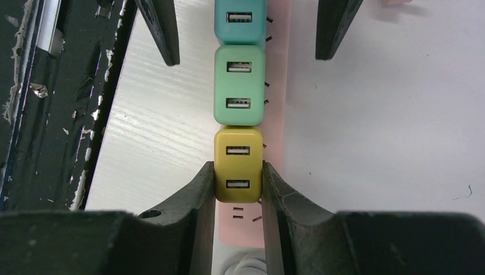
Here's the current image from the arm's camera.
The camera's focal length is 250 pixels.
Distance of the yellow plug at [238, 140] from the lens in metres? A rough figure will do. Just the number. 0.13
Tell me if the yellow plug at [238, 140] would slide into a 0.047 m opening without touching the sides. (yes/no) yes
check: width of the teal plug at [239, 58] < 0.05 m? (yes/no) yes
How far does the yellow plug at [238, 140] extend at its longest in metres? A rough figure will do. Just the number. 0.04
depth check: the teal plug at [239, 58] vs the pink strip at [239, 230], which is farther pink strip
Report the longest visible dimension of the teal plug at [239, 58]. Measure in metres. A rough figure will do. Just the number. 0.04
